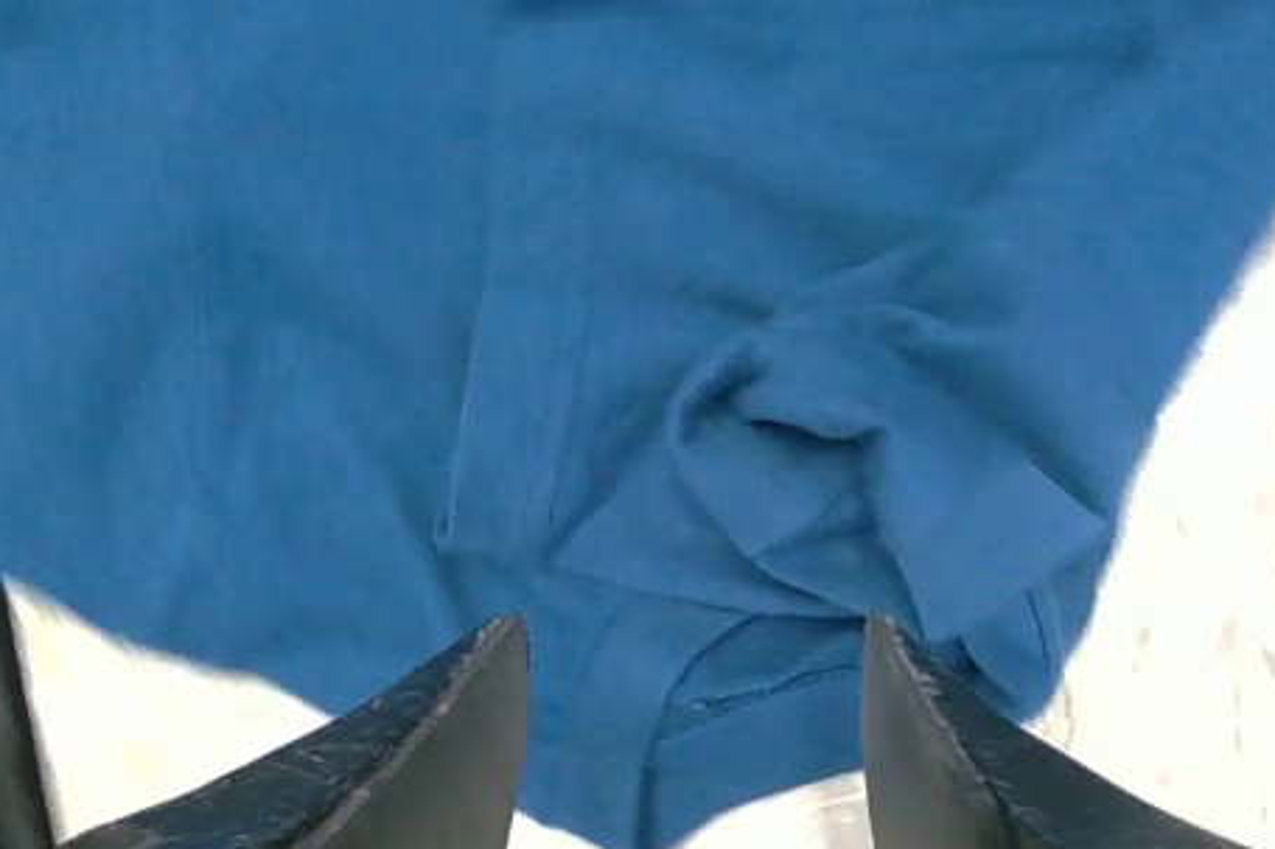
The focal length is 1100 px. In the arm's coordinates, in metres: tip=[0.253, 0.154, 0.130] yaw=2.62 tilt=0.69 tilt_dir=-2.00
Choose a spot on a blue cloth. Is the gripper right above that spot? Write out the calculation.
Blue cloth: at (410, 250)
Spot straight below the gripper: (743, 510)
Offset right in the picture ~ -0.080 m
Offset up in the picture ~ 0.058 m
Picture right, in the arm's axes = (cos(yaw), sin(yaw)) = (cos(2.62), sin(2.62)) = (-0.867, 0.498)
Picture up, in the arm's axes = (-sin(yaw), cos(yaw)) = (-0.498, -0.867)
Move = offset right * picture right + offset up * picture up = -0.080 * (-0.867, 0.498) + 0.058 * (-0.498, -0.867) = (0.040, -0.090) m
Target = tip + move = (0.253, 0.154) + (0.040, -0.090) = (0.293, 0.064) m
Length of the move = sqrt(0.040**2 + (-0.090)**2) = 0.098 m
Lined up (within 0.02 m)? 0.098 >= 0.02, so no
